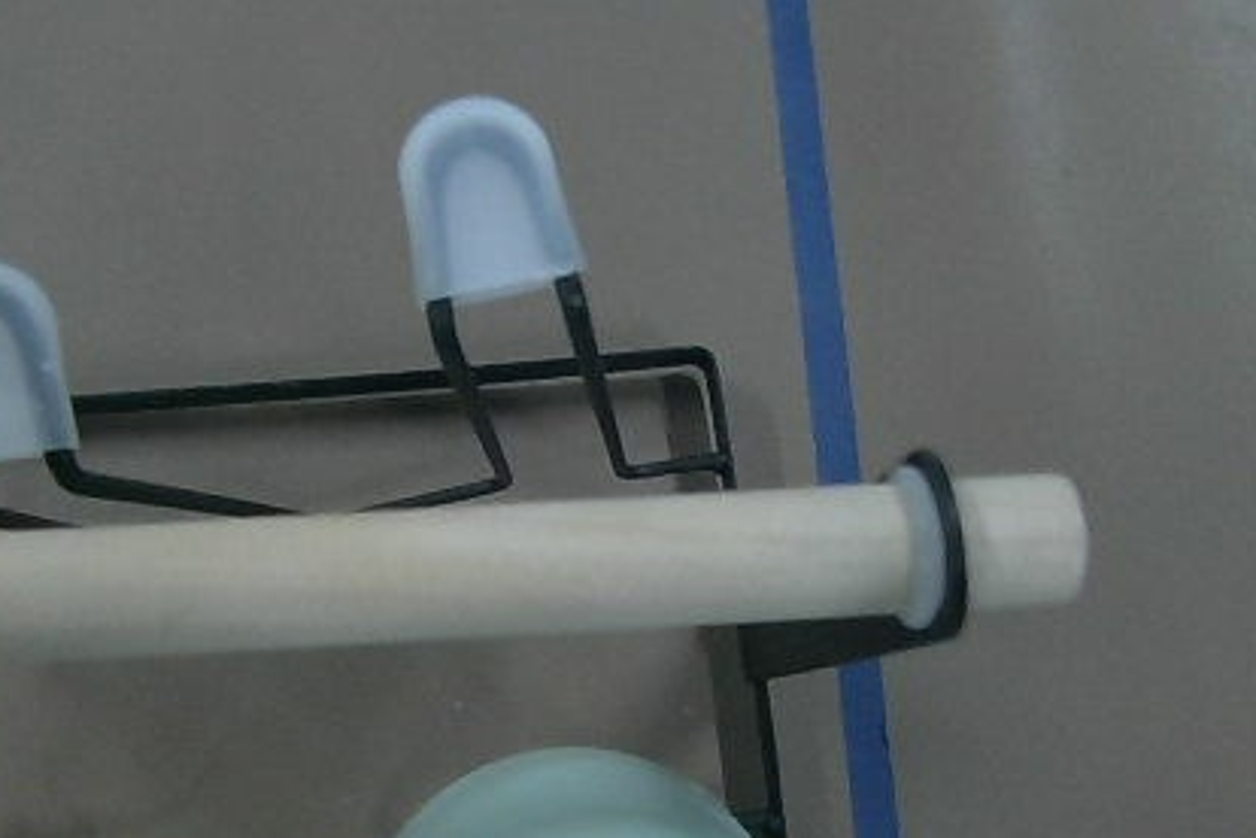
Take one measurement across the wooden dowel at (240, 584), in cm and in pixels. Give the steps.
Physical size ≈ 1.3 cm
Edges: (237, 520), (244, 650)
Size in pixels = √((244 − 237)² + (650 − 520)²) = 130 px
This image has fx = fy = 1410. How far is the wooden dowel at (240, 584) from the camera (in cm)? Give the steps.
Distance = focal length × physical size / size in pixels = 1410 × 1.3 / 130 = 14.1 cm
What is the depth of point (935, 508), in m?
0.143
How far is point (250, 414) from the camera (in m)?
0.332
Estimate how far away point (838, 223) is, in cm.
34.0
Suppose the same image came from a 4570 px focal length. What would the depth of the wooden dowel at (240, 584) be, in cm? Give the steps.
Distance = focal length × physical size / size in pixels = 4570 × 1.3 / 130 = 45.7 cm
